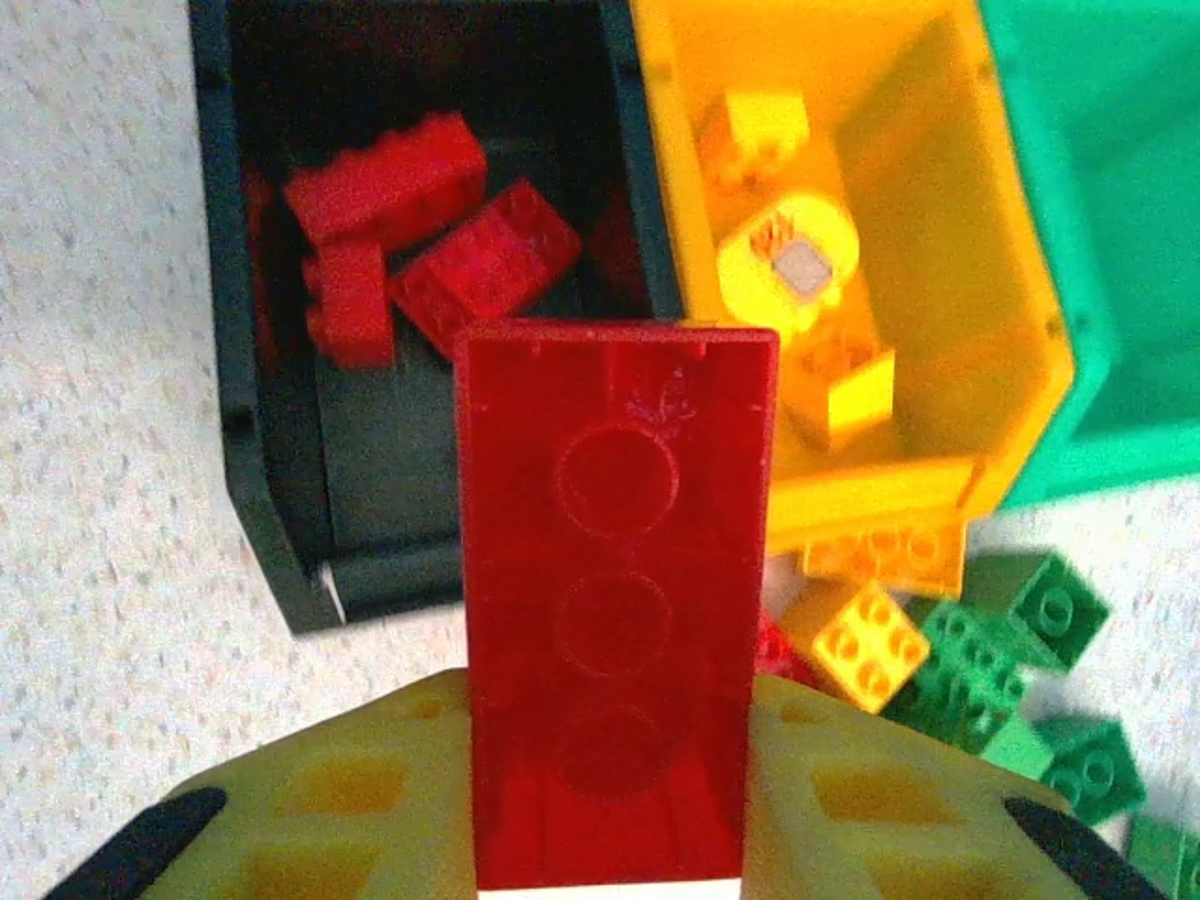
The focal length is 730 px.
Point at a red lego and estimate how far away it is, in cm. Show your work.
Position in the image: (614, 441)
Opposite edges: (467, 604), (756, 604)
Apparent span = 756 - 467 = 289 px
Physical span ≈ 3.0 cm
Depth = focal length * physical span / apparent span = 730 * 3.0 / 289 = 7.6 cm
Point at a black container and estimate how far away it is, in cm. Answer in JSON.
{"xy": [340, 458], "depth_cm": 24.9}
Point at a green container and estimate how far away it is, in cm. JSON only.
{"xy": [1097, 74], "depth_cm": 29.4}
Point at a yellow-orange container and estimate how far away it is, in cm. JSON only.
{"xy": [951, 289], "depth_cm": 25.6}
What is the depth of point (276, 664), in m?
0.24
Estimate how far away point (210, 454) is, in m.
0.24
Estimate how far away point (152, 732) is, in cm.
22.8
